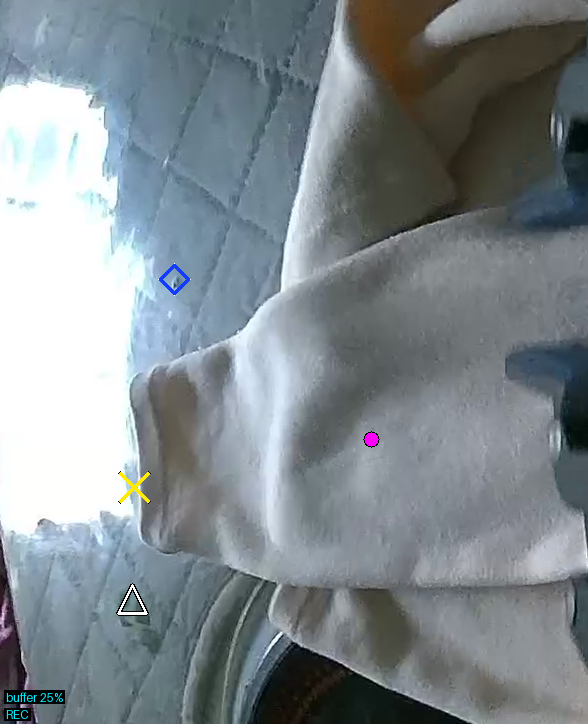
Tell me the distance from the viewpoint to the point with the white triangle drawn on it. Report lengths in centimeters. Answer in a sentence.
From the lens, the point with the white triangle drawn on it is about 34.6 centimetres away.
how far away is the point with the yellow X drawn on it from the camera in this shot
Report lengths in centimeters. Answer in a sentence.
Judging by eye, the point with the yellow X drawn on it is 34.3 centimetres from the camera.
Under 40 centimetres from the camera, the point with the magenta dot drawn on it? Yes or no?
yes
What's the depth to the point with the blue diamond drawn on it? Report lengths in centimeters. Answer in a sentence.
The depth of the point with the blue diamond drawn on it is 31.6 centimetres.
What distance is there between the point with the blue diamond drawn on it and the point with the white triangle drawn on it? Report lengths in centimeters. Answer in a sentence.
Measured in 3D, the distance from the point with the blue diamond drawn on it to the point with the white triangle drawn on it is 15.6 centimetres.
